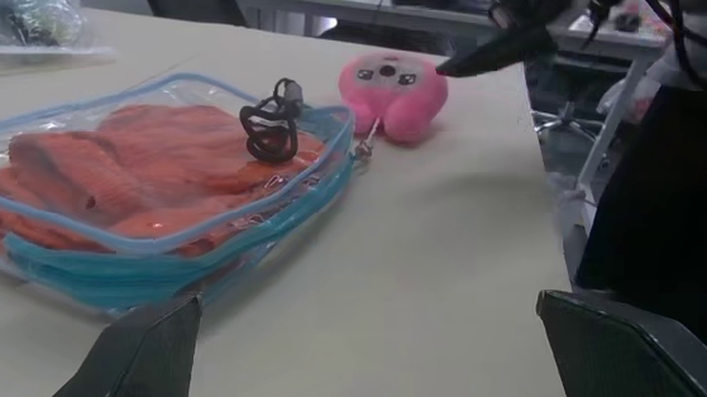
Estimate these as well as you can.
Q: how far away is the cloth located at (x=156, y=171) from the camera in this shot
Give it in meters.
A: about 0.273 m
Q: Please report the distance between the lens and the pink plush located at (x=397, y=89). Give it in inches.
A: about 16.9 in
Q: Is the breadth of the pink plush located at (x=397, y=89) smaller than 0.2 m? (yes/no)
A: yes
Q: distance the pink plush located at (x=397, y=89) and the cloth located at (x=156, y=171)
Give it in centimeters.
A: about 24.5 cm
